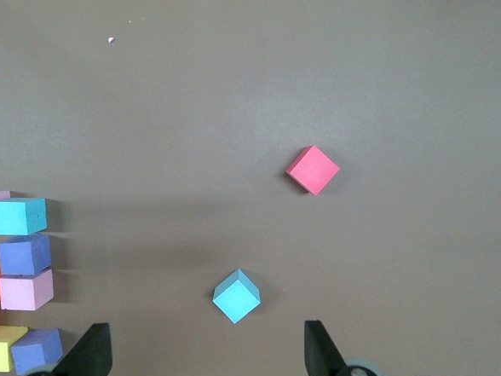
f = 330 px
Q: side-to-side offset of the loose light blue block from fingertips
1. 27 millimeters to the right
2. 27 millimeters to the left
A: 1. 27 millimeters to the right
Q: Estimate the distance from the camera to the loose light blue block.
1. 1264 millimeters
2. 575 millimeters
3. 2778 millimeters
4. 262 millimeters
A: 2. 575 millimeters
